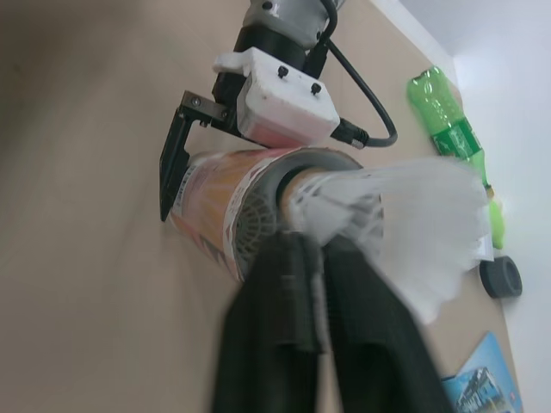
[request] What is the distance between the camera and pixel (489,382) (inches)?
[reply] about 17.2 inches
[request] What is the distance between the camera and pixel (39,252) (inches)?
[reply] about 7.5 inches
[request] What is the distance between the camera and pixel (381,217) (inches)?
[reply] about 4.1 inches
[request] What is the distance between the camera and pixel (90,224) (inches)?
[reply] about 8.3 inches
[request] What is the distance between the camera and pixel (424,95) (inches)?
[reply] about 22.4 inches
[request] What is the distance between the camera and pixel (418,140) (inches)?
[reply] about 21.7 inches
